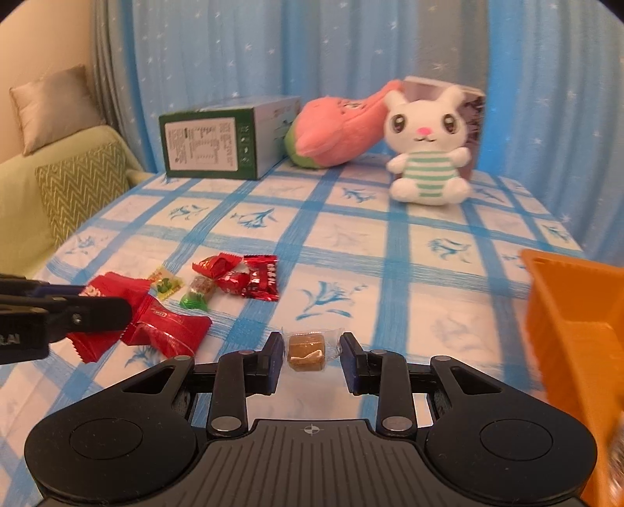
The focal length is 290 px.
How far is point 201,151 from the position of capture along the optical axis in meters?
0.471

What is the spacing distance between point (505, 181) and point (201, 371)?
2.353 feet

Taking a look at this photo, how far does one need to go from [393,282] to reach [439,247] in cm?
9.4

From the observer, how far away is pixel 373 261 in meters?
0.308

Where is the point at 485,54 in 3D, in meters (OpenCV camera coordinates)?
(0.389, -0.481, 0.428)

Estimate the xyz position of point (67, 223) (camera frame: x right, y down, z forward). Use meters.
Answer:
(-0.934, -0.179, 0.824)

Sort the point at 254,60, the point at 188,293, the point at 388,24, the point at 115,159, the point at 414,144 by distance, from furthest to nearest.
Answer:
1. the point at 115,159
2. the point at 254,60
3. the point at 388,24
4. the point at 414,144
5. the point at 188,293

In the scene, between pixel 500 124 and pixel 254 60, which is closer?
pixel 500 124

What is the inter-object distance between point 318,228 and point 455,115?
10.43 inches

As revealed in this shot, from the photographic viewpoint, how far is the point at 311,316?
253mm

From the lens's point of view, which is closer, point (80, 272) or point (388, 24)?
point (80, 272)

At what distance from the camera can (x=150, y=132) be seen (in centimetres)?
109.3

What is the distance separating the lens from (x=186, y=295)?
26.3 cm

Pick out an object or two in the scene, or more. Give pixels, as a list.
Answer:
- orange tray (569, 312)

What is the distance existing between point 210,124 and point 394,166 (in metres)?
0.311

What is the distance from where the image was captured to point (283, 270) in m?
0.299

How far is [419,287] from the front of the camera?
27.8 cm

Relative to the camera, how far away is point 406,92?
39.6 cm
